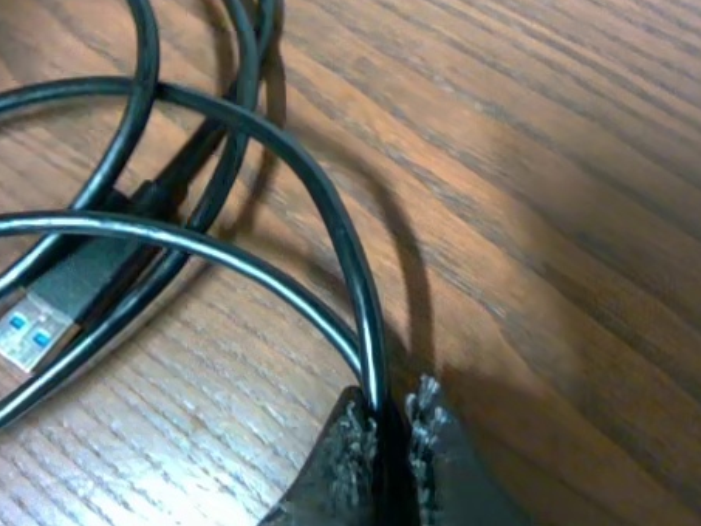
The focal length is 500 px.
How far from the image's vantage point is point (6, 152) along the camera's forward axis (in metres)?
0.127

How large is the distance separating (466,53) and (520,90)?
0.056 feet

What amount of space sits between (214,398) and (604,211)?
94 mm

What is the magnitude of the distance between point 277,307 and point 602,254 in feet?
0.235

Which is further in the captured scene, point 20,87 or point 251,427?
point 20,87

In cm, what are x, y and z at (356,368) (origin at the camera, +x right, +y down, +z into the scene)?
(0.1, 2.0, 9.6)

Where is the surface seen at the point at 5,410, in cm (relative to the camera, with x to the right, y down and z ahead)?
(-6.8, 2.9, 10.2)

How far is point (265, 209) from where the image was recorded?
116 millimetres

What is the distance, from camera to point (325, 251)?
0.112 m

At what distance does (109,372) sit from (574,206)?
0.107 meters

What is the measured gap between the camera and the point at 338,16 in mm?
132

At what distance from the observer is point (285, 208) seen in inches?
4.57

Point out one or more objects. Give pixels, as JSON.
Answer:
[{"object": "black cable", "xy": [339, 246]}]

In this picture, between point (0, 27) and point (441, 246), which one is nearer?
point (441, 246)

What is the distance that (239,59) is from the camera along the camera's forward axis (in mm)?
130

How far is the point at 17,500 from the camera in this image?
0.333 ft

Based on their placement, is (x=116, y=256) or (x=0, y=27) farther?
(x=0, y=27)

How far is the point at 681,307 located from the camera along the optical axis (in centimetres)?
10.2
